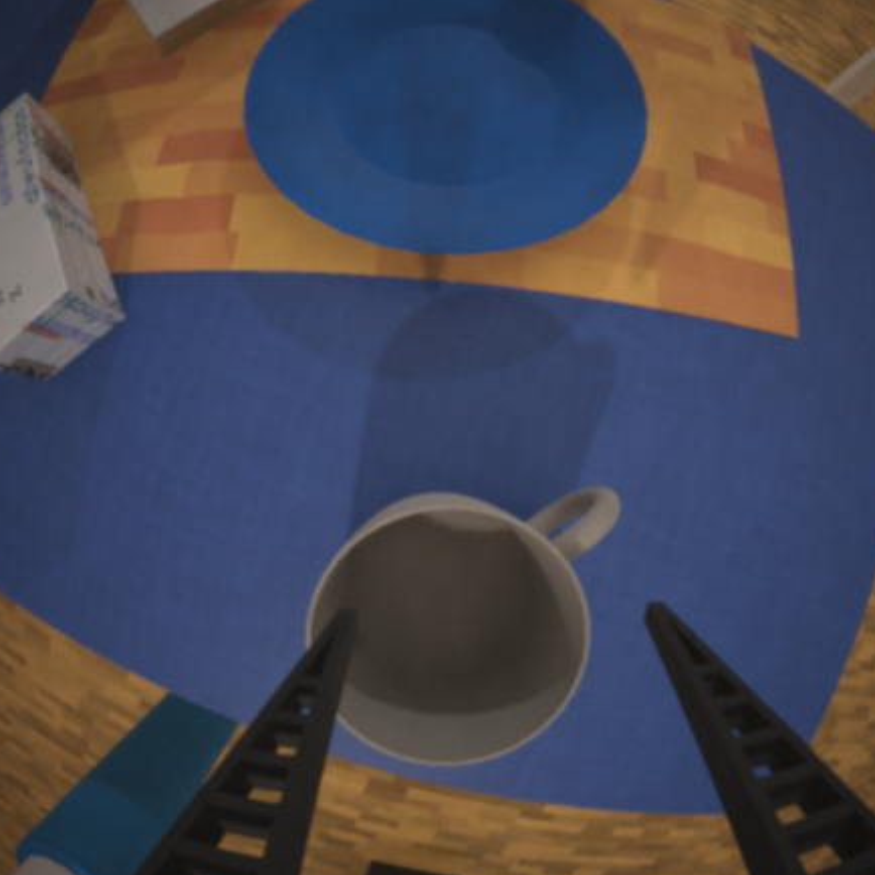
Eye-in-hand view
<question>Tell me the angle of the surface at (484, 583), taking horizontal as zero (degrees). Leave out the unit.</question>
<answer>0</answer>
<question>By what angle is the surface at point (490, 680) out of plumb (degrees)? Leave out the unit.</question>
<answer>3</answer>
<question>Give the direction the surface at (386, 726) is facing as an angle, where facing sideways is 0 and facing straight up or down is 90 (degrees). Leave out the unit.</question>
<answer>0</answer>
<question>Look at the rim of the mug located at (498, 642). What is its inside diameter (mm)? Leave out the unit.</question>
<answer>88</answer>
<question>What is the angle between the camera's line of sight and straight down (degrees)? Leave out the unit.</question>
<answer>3</answer>
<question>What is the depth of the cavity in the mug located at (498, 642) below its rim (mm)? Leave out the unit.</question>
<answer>71</answer>
